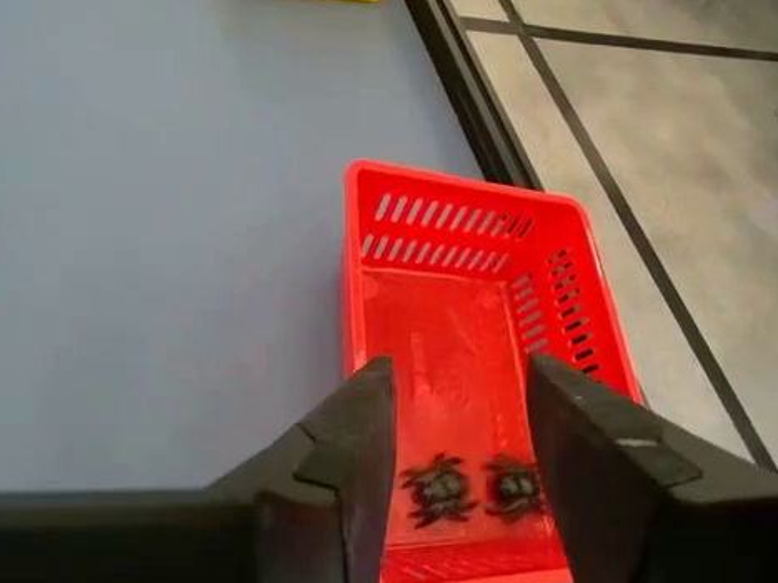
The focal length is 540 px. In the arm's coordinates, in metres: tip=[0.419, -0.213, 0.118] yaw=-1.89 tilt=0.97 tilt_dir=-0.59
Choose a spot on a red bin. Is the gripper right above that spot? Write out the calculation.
Red bin: at (580, 340)
Going straight down, the gripper lands at: (321, 501)
Offset right in the image ≈ 0.100 m
Offset up in the image ≈ 0.067 m
Image right, in the arm's axes = (cos(yaw), sin(yaw)) = (cos(-1.89), sin(-1.89)) = (-0.314, -0.949)
Image up, in the arm's axes = (-sin(yaw), cos(yaw)) = (0.949, -0.314)
Move = offset right × image right + offset up × image up = 0.100 × (-0.314, -0.949) + 0.067 × (0.949, -0.314) = (0.032, -0.116) m
Target = tip + move = (0.419, -0.213) + (0.032, -0.116) = (0.451, -0.329) m
Distance to move = √(0.032² + (-0.116)²) = 0.120 m
Lined up (within 0.02 m)? 0.120 ≥ 0.02, so no
